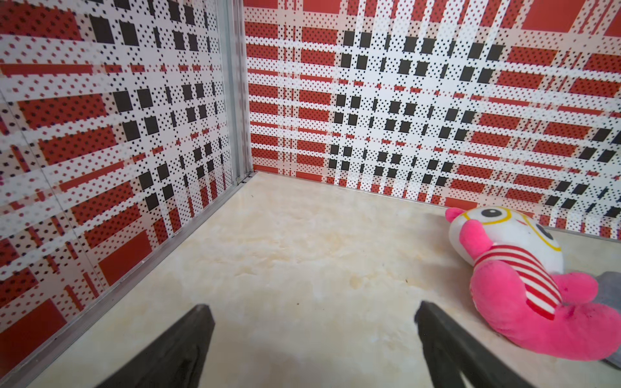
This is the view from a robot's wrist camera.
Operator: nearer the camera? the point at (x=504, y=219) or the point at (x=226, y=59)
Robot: point at (x=504, y=219)
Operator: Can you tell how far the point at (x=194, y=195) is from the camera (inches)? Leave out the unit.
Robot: 17.0
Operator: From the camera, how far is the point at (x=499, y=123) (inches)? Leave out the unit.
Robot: 16.7
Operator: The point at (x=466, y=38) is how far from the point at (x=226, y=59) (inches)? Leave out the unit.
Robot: 17.3
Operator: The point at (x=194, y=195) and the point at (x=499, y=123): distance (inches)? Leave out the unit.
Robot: 24.1
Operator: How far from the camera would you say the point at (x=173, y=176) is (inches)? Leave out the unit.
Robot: 14.7
